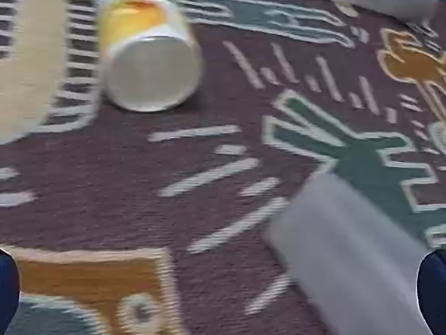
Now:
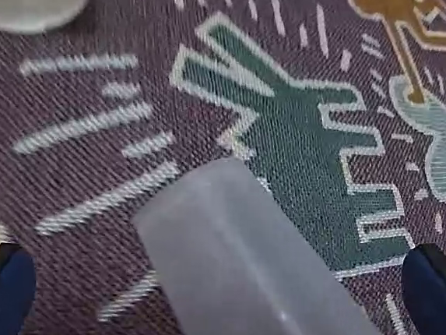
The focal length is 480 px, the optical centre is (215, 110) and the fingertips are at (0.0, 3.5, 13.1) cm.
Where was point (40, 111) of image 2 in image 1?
[173, 167]
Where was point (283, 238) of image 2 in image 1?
[391, 232]
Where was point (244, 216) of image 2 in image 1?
[358, 217]
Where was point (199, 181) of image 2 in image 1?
[318, 193]
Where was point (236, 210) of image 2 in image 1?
[351, 213]
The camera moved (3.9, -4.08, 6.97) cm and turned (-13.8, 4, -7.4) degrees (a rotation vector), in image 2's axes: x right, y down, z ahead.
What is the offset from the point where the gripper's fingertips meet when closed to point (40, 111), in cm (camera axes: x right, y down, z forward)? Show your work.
In image 1: (173, 167)
Lens distortion: too large to triangulate
Depth ~ 22.0 cm
Right of the camera ~ -8.4 cm
Down from the camera ~ 0.0 cm
Offset = (right, down, depth) - fingertips = (-8.4, 0.0, 22.0) - (0.0, 3.5, 13.1) = (-8.4, -3.5, 8.9) cm
Between the fingers? no
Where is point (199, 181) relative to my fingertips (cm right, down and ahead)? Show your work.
In image 1: (318, 193)
Lens distortion: small
Corrected for the turn = (318, 193) rotated by (13.8, -4, 7.4) degrees = (278, 87)
Parallax in y = 87 - 181 = -94 px
Pixels from centre = 87 - 110 = -23 px
Depth = (focal length * move down - pixels from centre * move ahead) / parallax = (480 * (-4.08) - (-23) * 6.97) / (-94) = (-1958.4 - (-160.31)) / (-94) = -1798.09 / (-94) = 19.1 cm
Right of the camera = (x - centre x) * depth / focal length = (199 - 215) * 19.1 / 480 = -0.6 cm
Down from the camera = (y - centre y) * depth / focal length = (181 - 110) * 19.1 / 480 = 2.8 cm
Offset = (right, down, depth) - fingertips = (-0.6, 2.8, 19.1) - (0.0, 3.5, 13.1) = (-0.6, -0.7, 6.0) cm
Between the fingers? no
